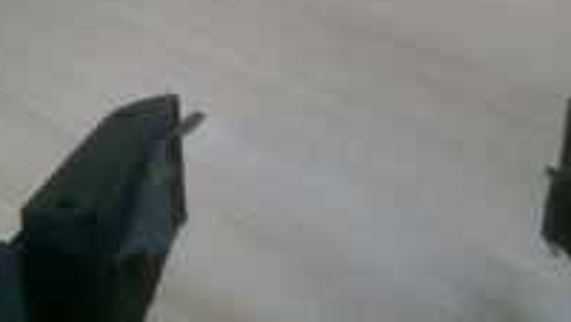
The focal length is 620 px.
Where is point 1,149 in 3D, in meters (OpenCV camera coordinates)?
(-0.070, -0.003, 0.157)

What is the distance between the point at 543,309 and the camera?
124 millimetres

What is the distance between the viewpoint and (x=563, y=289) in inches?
4.94

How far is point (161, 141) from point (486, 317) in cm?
7.6

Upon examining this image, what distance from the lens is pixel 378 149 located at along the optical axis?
145mm

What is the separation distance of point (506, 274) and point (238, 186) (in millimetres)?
61

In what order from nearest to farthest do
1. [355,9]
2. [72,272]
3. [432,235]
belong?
[72,272], [432,235], [355,9]

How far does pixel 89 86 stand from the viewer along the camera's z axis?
163mm

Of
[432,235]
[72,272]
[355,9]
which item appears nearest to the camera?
[72,272]

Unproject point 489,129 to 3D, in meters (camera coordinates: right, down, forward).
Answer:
(0.048, -0.007, 0.144)

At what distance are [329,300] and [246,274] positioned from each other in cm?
1.8

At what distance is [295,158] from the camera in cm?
14.6

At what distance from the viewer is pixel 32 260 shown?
2.75 inches

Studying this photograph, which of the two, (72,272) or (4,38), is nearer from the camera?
(72,272)

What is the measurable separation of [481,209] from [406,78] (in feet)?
0.124

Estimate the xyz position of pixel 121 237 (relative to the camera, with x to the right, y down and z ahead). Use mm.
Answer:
(-19, 9, 75)

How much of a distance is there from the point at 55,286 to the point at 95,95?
0.099 m

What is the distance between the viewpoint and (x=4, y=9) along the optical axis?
0.180 meters

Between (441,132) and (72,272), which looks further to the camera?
(441,132)

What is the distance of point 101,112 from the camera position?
15.9cm

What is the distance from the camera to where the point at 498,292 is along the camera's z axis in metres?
0.127
